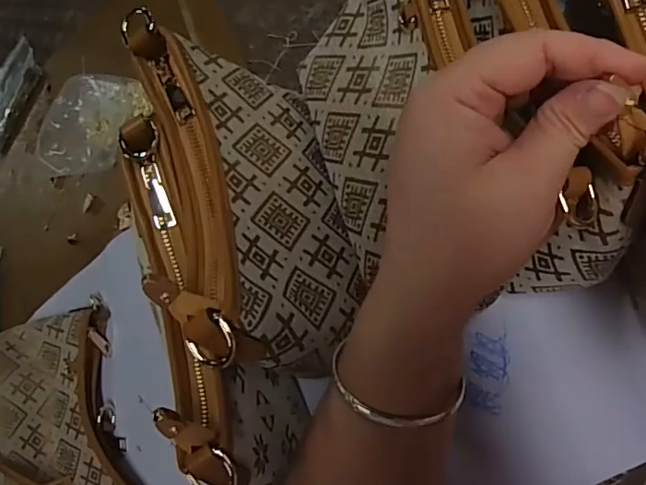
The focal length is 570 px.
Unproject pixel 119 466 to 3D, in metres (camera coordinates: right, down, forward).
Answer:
(-0.188, 0.177, 0.442)

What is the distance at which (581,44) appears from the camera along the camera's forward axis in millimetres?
165

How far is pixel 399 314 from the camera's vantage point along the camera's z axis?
20.1 centimetres

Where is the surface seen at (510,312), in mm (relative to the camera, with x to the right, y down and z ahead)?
(117, 44, 340)

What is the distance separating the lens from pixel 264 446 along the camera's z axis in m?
0.289

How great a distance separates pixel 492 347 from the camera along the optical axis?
34.2cm

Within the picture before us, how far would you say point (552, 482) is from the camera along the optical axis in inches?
12.04

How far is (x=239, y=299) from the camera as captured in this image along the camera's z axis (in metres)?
0.253

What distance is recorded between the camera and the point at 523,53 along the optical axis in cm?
17.0

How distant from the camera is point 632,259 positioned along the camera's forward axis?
0.927 feet

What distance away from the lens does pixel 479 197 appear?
17.2cm
